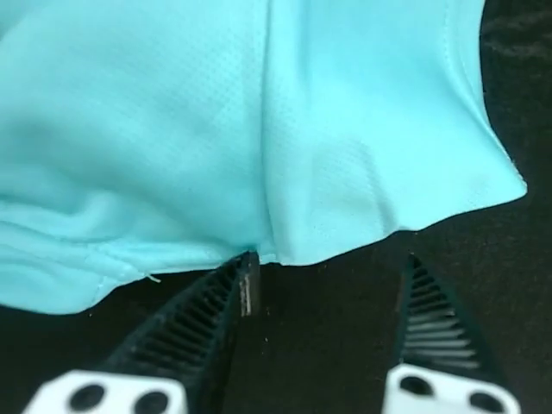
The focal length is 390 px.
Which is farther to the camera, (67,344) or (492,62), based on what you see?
(67,344)

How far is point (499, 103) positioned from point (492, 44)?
0.067 feet

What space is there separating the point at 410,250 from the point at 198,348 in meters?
0.105

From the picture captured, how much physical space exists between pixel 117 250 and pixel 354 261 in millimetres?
95

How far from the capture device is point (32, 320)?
189 millimetres

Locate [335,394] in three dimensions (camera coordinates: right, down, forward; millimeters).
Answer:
(32, 97, 197)

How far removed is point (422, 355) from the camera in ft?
0.284

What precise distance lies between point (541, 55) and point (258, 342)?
0.162 metres

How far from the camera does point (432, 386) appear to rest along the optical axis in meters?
0.076

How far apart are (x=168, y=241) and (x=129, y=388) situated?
0.070 metres

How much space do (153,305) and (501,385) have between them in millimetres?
132

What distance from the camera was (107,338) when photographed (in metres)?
0.188

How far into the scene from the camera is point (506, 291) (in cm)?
17.1

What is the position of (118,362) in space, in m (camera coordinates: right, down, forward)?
(-0.032, 0.034, 0.084)

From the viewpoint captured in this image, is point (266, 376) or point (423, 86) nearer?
point (423, 86)

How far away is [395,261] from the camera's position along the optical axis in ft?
0.547

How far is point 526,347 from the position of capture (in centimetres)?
18.3

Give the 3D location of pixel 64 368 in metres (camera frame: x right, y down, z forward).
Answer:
(-0.106, 0.085, 0.200)

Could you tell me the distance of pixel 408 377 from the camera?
7.9 centimetres

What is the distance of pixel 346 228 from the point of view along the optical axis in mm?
139
